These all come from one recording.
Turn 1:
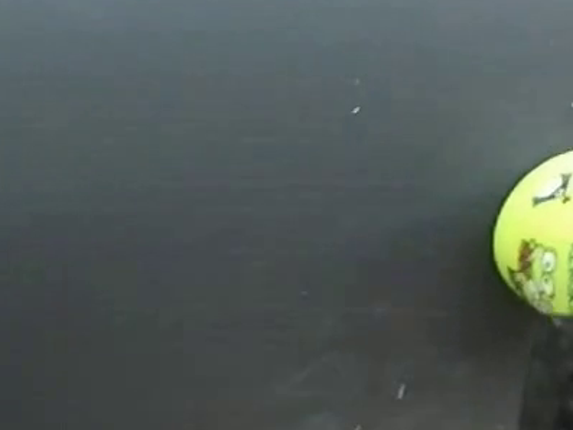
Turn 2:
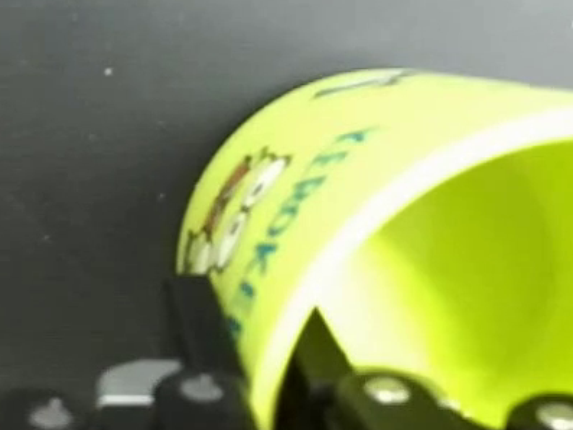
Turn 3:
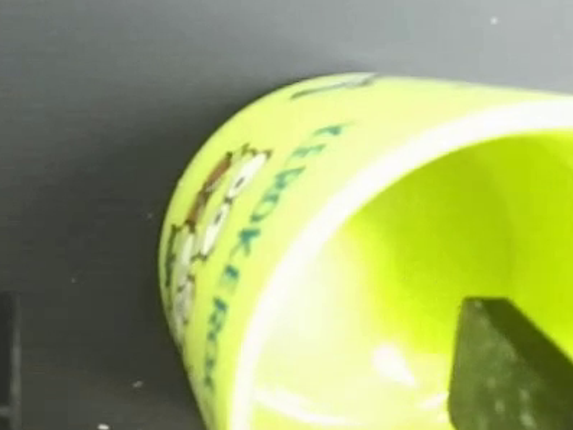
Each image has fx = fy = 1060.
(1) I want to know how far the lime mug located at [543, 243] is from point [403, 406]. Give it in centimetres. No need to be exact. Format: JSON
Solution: {"result_cm": 5}
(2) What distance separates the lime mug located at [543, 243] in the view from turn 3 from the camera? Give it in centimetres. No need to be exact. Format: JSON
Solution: {"result_cm": 22}
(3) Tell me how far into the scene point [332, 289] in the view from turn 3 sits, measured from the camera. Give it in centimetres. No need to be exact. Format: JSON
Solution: {"result_cm": 24}
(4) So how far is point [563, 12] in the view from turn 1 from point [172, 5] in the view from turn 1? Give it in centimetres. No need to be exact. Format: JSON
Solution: {"result_cm": 19}
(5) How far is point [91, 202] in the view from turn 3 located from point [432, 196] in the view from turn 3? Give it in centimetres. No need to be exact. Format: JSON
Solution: {"result_cm": 7}
